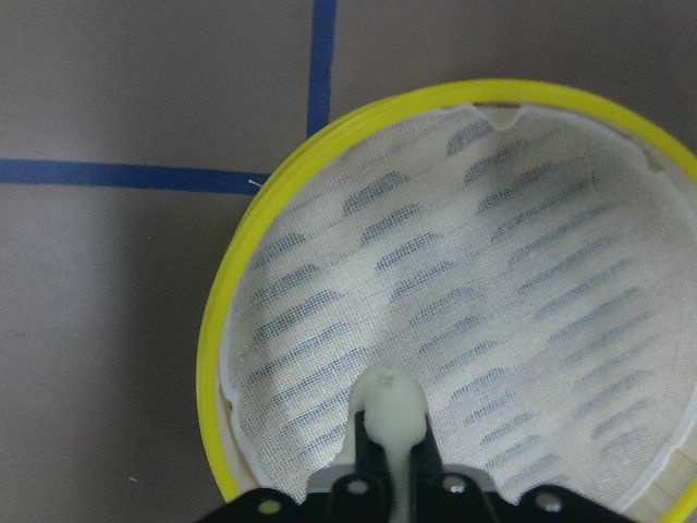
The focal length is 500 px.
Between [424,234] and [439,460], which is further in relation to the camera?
[424,234]

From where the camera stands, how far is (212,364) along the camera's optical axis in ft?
0.596

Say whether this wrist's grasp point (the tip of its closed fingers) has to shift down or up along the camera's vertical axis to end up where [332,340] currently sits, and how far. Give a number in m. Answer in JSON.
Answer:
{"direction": "up", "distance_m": 0.024}

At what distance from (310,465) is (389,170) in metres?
0.135

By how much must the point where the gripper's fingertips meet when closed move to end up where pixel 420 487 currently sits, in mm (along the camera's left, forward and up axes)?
(-4, -43, 6)

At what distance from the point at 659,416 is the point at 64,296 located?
28.3 centimetres

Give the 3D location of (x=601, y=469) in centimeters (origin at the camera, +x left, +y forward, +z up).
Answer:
(-12.1, 24.5, -10.2)

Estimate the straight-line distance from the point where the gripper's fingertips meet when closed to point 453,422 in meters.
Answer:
0.084

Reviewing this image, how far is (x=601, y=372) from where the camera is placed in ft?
0.778

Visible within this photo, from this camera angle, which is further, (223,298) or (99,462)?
(99,462)

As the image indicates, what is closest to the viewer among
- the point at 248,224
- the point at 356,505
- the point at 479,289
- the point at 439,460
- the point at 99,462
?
the point at 356,505

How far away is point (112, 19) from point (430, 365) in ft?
0.652

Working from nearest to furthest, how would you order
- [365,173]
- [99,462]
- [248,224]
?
[248,224] < [365,173] < [99,462]

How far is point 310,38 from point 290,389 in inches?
5.94

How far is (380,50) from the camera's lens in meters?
0.219

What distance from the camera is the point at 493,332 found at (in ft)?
0.750

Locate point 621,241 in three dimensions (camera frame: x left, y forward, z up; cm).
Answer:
(-11.9, 22.3, 0.9)

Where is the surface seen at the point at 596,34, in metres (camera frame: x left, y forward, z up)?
(-0.111, 0.228, 0.103)

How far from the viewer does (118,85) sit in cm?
21.0

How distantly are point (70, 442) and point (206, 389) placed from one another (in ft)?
0.352

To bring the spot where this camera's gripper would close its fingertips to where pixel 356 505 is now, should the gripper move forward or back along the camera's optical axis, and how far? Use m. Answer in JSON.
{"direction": "back", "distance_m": 0.054}

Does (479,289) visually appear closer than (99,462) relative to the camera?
Yes

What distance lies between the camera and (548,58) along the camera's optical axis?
228mm

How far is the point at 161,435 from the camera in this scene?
24.4 cm

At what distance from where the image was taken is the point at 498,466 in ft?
0.792

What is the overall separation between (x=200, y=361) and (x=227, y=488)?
0.053 metres

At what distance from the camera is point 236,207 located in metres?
0.225
